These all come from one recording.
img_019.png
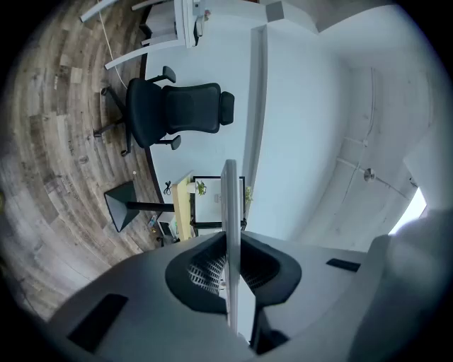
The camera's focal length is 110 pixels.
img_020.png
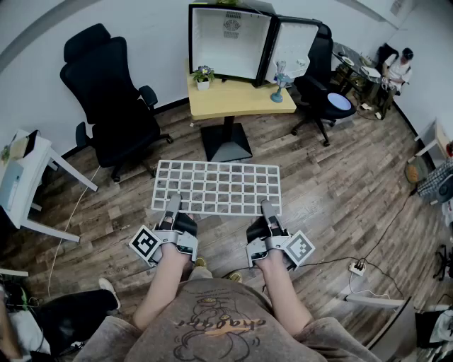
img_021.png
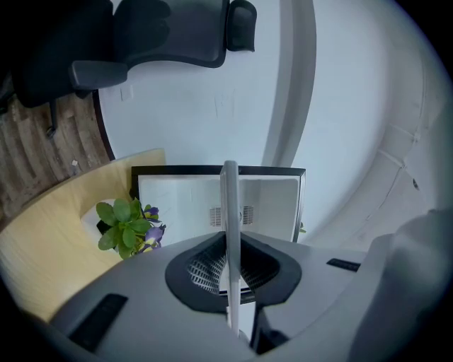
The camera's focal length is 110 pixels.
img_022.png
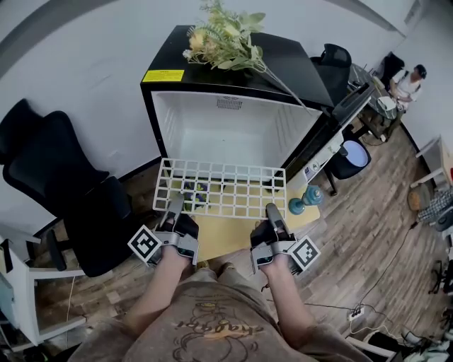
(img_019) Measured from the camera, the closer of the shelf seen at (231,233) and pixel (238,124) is the shelf seen at (231,233).
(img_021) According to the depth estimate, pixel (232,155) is 28.6 inches from the camera.
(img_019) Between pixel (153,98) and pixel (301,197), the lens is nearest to pixel (153,98).
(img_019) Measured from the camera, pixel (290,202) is 65.2 inches away.
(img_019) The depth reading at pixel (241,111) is 41.6 inches.
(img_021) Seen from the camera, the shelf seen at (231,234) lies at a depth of 3.3 inches.
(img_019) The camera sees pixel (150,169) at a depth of 49.2 inches.
